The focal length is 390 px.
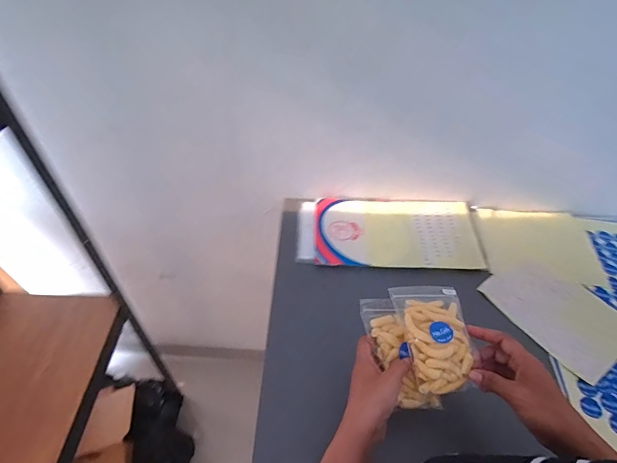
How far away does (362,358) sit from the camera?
1.572 ft

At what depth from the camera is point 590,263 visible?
28.38 inches

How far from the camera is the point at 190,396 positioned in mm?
1316

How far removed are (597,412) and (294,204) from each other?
0.587m

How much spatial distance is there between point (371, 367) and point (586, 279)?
487mm

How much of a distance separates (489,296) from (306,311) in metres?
0.317

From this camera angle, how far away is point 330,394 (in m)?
0.585

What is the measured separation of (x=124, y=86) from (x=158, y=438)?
100.5 centimetres

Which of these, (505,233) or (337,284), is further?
(505,233)

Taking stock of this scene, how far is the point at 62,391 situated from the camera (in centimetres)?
73.3

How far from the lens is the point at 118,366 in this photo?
4.137 ft

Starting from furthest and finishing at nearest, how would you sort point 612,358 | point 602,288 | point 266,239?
point 266,239 → point 602,288 → point 612,358

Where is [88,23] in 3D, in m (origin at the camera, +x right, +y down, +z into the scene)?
(-0.322, -0.304, 0.566)

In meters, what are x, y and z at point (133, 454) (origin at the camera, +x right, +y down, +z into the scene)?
(-0.493, 0.627, 1.092)

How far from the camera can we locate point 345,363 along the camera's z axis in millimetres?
618

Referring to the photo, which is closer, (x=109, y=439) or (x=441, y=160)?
(x=441, y=160)

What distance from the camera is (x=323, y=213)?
0.769 m

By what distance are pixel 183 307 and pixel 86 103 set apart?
2.230ft

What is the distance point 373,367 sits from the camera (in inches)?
18.30

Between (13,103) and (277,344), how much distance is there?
1.902 feet

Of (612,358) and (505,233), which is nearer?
(612,358)

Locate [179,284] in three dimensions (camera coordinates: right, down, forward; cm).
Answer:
(-36.5, 15.0, 110.1)

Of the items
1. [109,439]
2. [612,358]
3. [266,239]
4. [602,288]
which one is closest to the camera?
[612,358]
